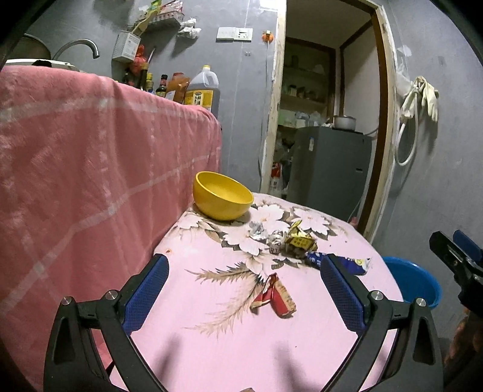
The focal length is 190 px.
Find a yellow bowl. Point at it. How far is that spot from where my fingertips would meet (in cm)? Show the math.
Where the fingertips would meet: at (242, 251), depth ≈ 13.1 cm
Yellow bowl: at (222, 199), depth ≈ 34.6 cm
Forward = object depth - fingertip depth = 34.6 - 13.1 = 21.5 cm
Right of the fingertips ≈ -3.8 cm
Down from the fingertips ≈ -4.2 cm
Straight-line distance = sqrt(forward^2 + right^2 + down^2) = sqrt(21.5^2 + (-3.8)^2 + (-4.2)^2) = 22.2 cm
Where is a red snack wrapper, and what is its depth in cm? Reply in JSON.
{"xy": [274, 293], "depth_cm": 20.3}
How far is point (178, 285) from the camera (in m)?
0.21
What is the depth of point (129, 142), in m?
0.17
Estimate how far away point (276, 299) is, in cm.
19.6
